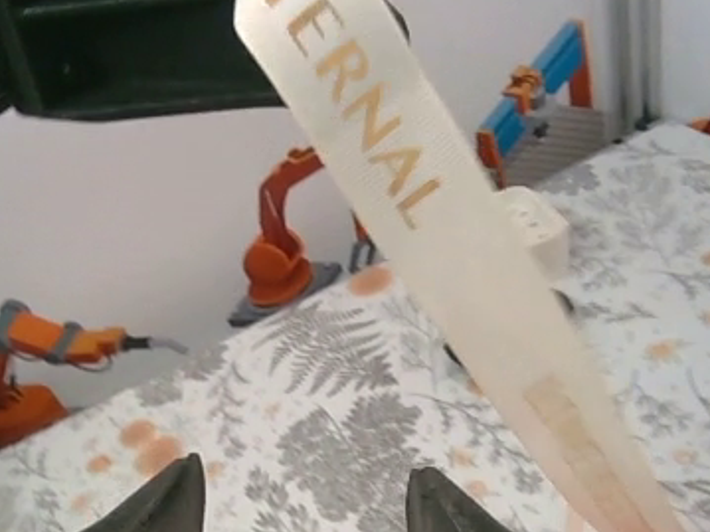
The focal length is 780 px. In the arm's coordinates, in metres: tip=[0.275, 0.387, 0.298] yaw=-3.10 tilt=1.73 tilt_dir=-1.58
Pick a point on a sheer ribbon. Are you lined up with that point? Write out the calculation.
Sheer ribbon: at (449, 188)
Going straight down, the gripper lands: below the image
Gap right in the image ≈ 0.039 m
Gap up in the image ≈ 0.035 m
Image right, in the arm's axes = (cos(yaw), sin(yaw)) = (cos(-3.10), sin(-3.10)) = (-0.999, -0.042)
Image up, in the arm's axes = (-sin(yaw), cos(yaw)) = (0.042, -0.999)
Move = gap right × image right + gap up × image up = 0.039 × (-0.999, -0.042) + 0.035 × (0.042, -0.999) = (-0.037, -0.037) m
Goal = tip + move = (0.275, 0.387) + (-0.037, -0.037) = (0.238, 0.350) m
Distance to move = √((-0.037)² + (-0.037)²) = 0.052 m
Lined up (within 0.02 m)? 0.052 ≥ 0.02, so no
